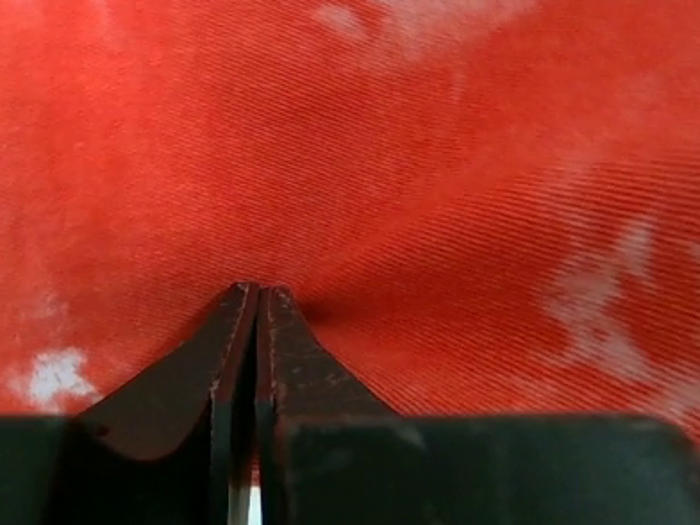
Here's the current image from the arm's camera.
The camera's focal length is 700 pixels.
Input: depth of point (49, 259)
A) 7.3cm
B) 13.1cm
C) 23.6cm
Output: B
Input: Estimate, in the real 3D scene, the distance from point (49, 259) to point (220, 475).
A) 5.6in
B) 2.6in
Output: B
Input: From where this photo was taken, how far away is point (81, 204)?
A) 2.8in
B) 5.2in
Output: B
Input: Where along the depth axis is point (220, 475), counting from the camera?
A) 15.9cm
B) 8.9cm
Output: B
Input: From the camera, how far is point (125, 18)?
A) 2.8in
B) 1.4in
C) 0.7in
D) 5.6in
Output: D
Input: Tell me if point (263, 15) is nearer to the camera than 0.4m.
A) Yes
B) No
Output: A
